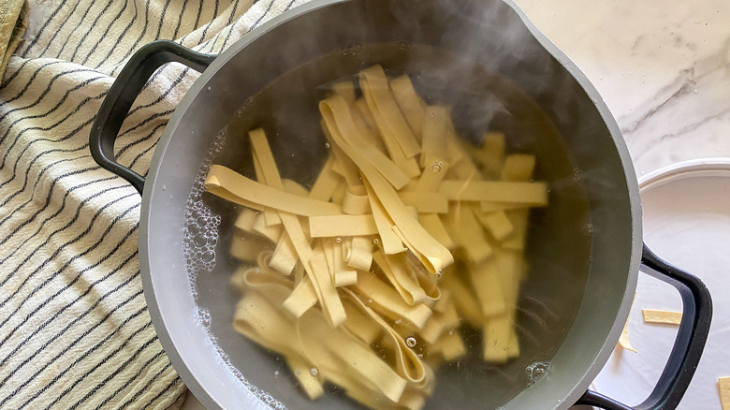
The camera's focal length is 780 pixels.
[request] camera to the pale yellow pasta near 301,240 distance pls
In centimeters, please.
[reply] About 43.1 cm.
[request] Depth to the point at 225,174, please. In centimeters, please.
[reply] About 43.8 cm.
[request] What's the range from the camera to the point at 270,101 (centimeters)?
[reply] Its depth is about 45.5 cm.
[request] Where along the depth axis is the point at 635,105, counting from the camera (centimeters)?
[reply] Roughly 49.2 cm.
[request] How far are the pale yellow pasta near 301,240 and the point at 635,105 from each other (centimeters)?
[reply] The distance is about 23.0 cm.
